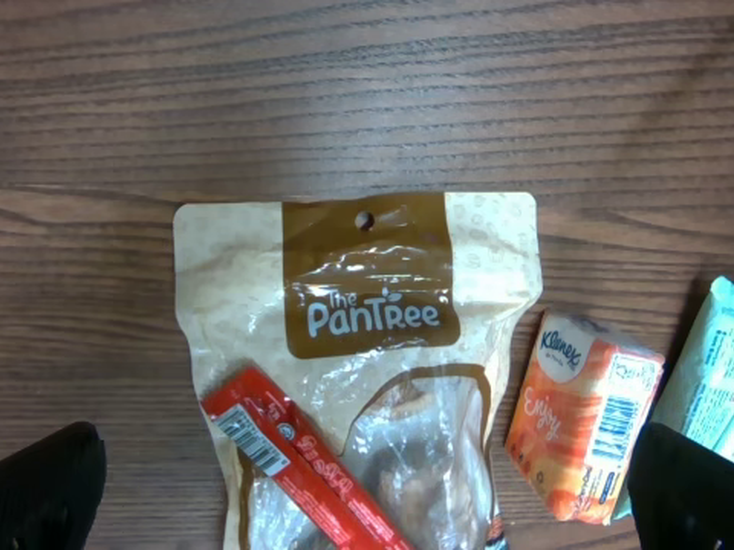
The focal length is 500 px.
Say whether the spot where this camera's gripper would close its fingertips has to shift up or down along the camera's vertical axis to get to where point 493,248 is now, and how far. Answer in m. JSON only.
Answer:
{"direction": "up", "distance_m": 0.045}

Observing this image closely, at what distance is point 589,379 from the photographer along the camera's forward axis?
0.192m

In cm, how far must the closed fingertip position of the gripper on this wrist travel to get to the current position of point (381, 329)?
10.6

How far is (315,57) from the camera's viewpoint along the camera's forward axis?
0.200 meters

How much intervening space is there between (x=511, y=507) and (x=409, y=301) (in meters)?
0.133

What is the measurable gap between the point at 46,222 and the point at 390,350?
0.484ft

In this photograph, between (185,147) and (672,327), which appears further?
(672,327)

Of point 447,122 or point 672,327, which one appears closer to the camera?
point 447,122

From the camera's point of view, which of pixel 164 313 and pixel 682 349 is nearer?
pixel 164 313

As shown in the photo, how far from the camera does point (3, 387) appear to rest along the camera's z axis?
0.676 ft

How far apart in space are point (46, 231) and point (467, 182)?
0.176 m

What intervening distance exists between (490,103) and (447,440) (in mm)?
147

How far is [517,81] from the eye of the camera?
0.213 metres

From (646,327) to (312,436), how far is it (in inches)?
6.71

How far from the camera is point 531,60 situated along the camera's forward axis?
0.697 ft

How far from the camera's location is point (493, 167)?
21.9 centimetres

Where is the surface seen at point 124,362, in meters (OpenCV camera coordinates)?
(-0.104, 0.038, 0.211)

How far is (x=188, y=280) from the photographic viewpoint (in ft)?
0.656

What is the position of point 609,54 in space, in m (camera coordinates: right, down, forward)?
(0.106, -0.097, 0.217)

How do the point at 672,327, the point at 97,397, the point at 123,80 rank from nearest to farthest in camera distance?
1. the point at 123,80
2. the point at 97,397
3. the point at 672,327

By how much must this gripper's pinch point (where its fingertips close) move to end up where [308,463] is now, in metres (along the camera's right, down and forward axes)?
(-0.022, 0.043, 0.108)

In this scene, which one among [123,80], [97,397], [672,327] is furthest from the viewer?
[672,327]

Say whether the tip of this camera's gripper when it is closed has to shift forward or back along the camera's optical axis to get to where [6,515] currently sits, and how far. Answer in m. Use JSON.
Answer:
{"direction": "back", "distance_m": 0.026}

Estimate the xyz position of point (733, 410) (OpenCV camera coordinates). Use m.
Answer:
(0.173, 0.064, 0.234)

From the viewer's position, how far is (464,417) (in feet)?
0.713

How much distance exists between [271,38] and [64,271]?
12.6 centimetres

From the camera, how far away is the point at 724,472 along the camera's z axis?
7.3cm
